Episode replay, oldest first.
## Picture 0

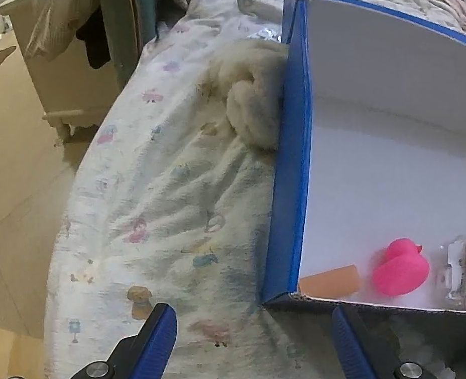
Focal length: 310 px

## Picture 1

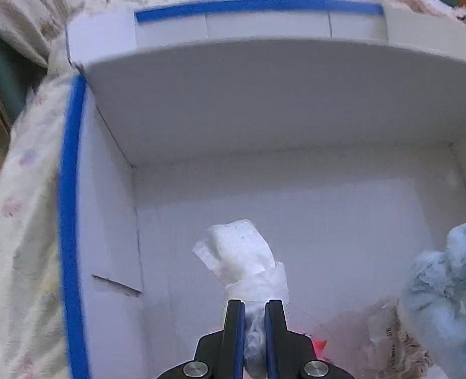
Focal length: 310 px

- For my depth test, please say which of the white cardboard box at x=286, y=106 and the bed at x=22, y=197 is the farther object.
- the bed
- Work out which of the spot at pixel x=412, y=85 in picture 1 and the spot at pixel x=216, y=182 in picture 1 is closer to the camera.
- the spot at pixel x=412, y=85 in picture 1
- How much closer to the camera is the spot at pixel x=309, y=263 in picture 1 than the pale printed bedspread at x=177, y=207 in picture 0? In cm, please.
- 4.9 cm
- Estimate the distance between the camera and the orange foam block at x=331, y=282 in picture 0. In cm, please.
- 23.1 cm
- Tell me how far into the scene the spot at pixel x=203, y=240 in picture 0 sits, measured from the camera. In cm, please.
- 25.8 cm
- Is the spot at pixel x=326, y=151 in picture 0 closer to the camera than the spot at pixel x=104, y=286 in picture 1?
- no
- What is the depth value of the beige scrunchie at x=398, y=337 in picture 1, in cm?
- 19.0 cm
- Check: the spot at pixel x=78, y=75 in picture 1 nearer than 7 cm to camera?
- no
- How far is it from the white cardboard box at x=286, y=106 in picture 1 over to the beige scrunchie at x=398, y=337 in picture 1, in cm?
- 19.1 cm
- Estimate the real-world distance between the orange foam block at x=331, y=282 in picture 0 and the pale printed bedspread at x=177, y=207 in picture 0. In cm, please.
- 14.9 cm
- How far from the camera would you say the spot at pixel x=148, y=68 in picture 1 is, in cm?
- 16.4 cm
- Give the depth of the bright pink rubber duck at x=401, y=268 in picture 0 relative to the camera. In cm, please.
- 20.9 cm
